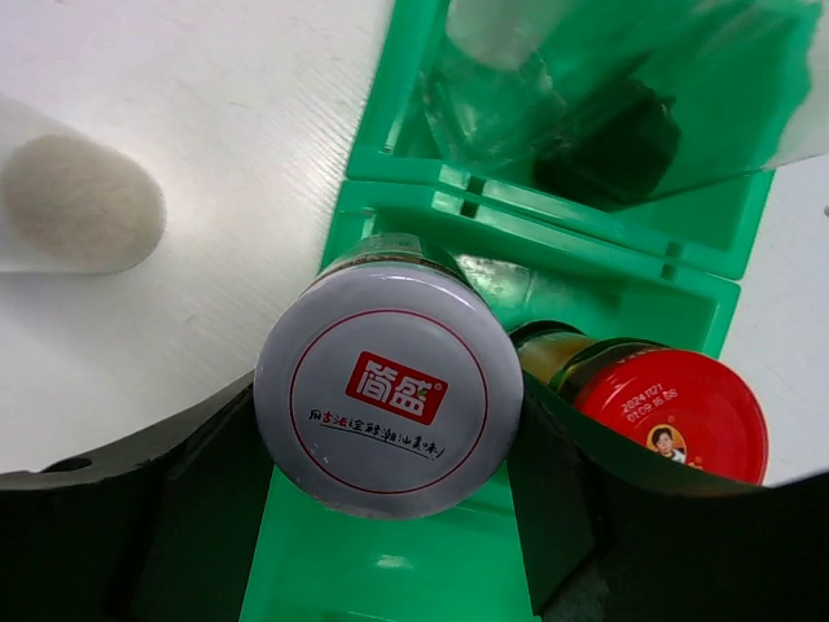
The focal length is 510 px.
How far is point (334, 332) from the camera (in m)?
0.110
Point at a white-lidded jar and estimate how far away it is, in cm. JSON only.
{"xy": [390, 385], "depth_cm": 11.3}
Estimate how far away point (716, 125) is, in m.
0.176
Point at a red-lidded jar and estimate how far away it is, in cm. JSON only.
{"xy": [678, 402], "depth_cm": 15.4}
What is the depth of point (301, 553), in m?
0.286
